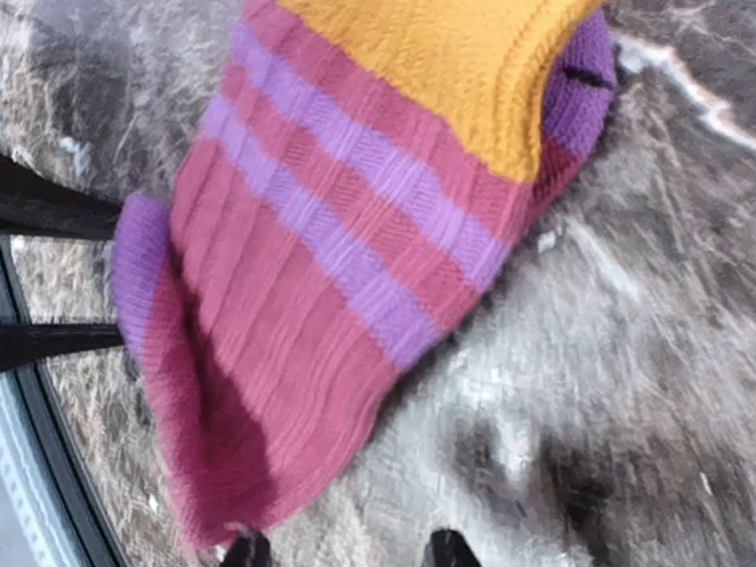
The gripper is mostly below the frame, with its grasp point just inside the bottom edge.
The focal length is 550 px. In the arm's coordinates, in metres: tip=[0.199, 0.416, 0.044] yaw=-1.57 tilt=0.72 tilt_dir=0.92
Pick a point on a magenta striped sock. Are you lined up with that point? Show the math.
Magenta striped sock: pixel (334, 230)
Going straight down, the gripper lands at: (454, 484)
Error right in the image ≈ -0.019 m
Error up in the image ≈ 0.050 m
Image right, in the arm's axes = (cos(yaw), sin(yaw)) = (cos(-1.57), sin(-1.57)) = (0.001, -1.000)
Image up, in the arm's axes = (-sin(yaw), cos(yaw)) = (1.000, 0.001)
Move = error right · image right + error up · image up = -0.019 · (0.001, -1.000) + 0.050 · (1.000, 0.001) = (0.050, 0.019) m
Goal = tip + move = (0.199, 0.416) + (0.050, 0.019) = (0.249, 0.435) m
Length of the move = √(0.050² + 0.019²) = 0.053 m
Lined up (within 0.02 m)? 0.053 ≥ 0.02, so no
